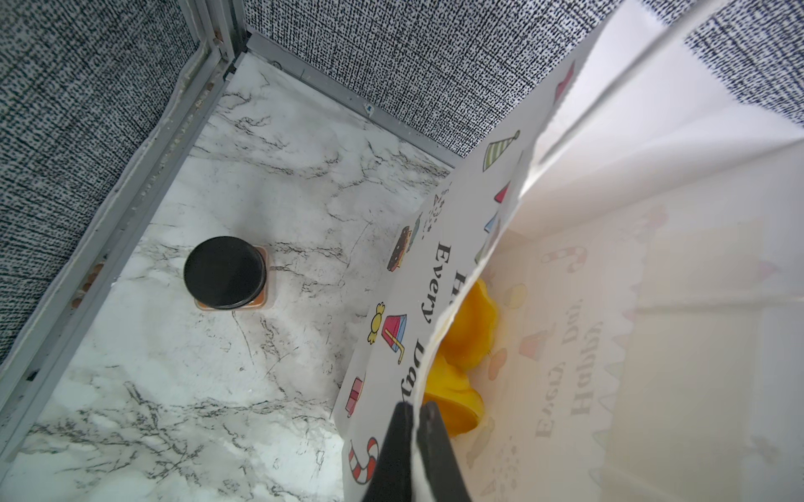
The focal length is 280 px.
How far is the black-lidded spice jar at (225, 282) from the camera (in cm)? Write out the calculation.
Physical size ≈ 4.3 cm
Edge pixels: (225, 236), (226, 310)
Apparent size = √((226 − 225)² + (310 − 236)²) = 74 px
Depth = focal length × physical size ÷ apparent size = 280 × 4.3 ÷ 74 = 16.3 cm
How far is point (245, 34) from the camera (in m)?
0.328
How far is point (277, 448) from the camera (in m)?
0.255
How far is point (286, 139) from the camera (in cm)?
30.5
